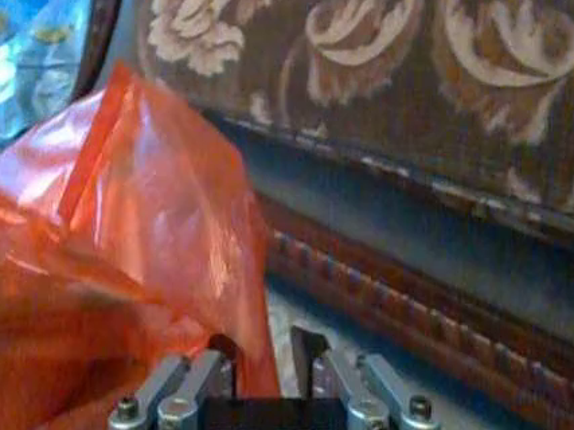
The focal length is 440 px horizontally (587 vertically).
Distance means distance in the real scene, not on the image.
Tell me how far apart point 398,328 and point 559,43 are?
320 mm

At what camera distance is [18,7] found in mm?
1181

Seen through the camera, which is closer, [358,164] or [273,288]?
[358,164]

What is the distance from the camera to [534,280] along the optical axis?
54.7 centimetres

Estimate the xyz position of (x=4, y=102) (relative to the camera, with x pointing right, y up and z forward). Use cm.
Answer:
(-64.9, 19.4, 93.3)

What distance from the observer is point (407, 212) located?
1.997 feet

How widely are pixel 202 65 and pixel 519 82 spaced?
399mm

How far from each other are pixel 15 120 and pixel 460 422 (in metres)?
0.990

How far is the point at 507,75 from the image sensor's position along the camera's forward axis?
17.90 inches

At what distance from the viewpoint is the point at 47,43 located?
0.990 metres

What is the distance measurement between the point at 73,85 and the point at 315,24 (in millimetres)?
697

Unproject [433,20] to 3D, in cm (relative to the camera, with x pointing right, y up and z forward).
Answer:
(15.5, 15.6, 48.6)

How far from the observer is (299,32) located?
0.561 meters

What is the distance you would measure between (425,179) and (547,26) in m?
0.153

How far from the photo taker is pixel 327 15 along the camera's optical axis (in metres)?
0.543

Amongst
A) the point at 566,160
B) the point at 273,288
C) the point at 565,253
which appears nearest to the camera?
the point at 566,160

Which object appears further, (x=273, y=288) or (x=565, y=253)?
(x=273, y=288)

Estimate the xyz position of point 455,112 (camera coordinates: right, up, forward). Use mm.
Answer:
(173, 81, 478)

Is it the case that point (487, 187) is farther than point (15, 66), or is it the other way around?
point (15, 66)

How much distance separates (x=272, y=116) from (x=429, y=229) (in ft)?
0.768

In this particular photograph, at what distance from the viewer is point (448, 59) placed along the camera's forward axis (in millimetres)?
480

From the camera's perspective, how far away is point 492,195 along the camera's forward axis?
46.7cm

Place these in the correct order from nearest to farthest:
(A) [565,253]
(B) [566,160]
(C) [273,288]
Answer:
(B) [566,160] < (A) [565,253] < (C) [273,288]
